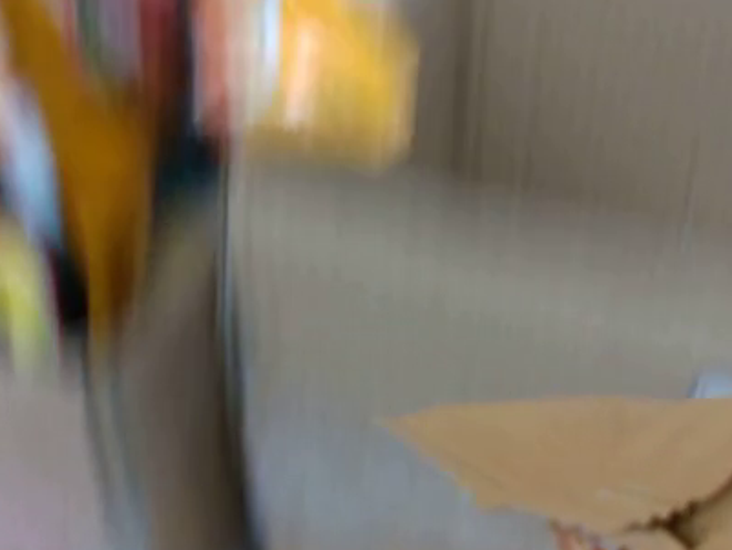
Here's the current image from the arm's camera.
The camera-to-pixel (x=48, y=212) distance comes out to two hundred fifty-eight millimetres.
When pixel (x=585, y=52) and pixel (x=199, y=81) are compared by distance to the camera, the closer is pixel (x=199, y=81).
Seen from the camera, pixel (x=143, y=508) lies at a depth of two hundred ninety-one millimetres.
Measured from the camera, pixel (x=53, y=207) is two hundred fifty-eight millimetres away.
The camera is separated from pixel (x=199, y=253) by two hundred ninety millimetres.
